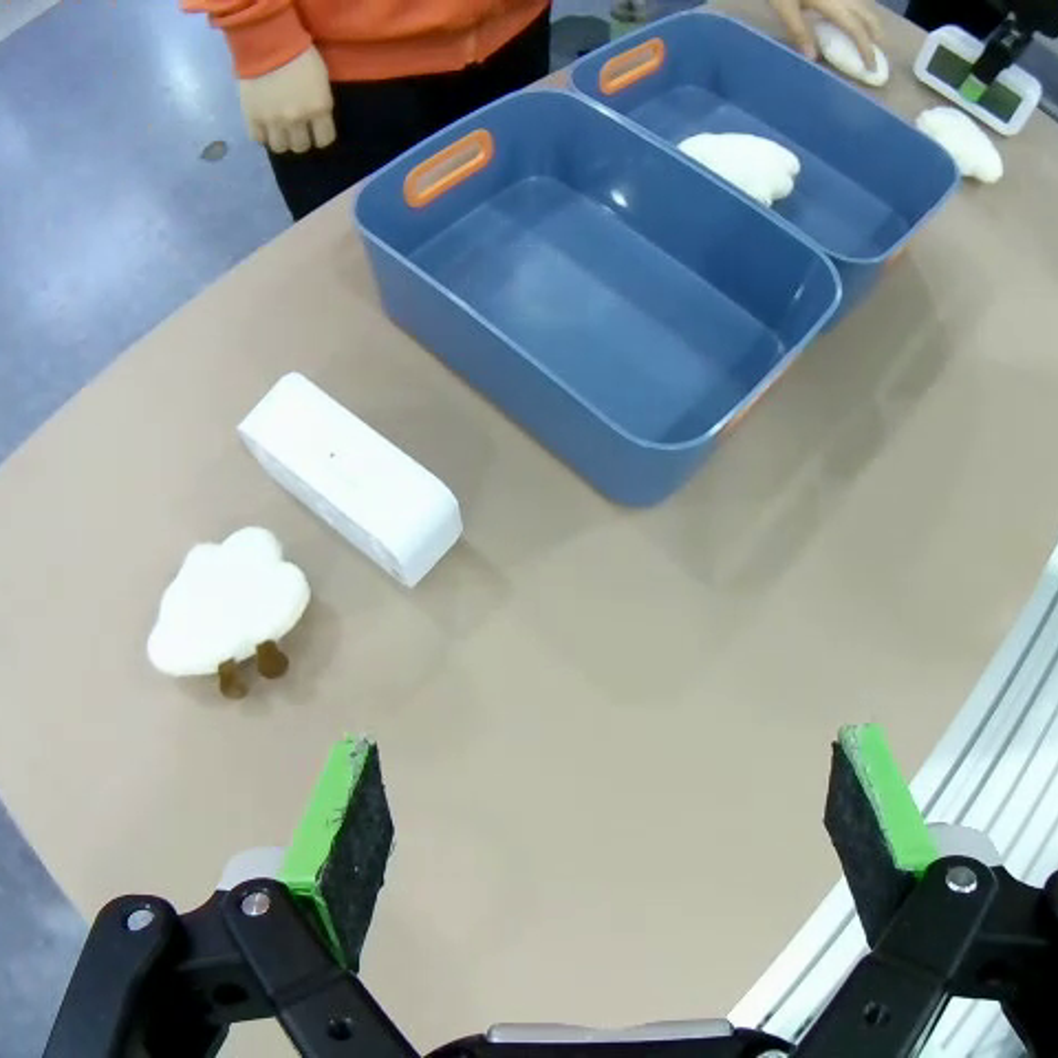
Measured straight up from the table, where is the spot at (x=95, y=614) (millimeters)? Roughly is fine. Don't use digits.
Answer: zero millimetres
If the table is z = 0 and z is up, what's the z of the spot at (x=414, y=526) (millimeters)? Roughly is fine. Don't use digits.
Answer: sixty-seven millimetres
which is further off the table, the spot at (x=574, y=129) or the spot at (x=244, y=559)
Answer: the spot at (x=574, y=129)
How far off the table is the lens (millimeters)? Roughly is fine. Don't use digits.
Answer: four hundred fifty-nine millimetres
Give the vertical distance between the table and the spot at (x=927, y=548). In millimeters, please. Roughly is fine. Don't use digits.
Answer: zero millimetres
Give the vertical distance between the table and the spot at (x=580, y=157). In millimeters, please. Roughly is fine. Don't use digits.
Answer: forty-four millimetres
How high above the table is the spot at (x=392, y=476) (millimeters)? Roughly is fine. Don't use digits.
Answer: seventy-two millimetres
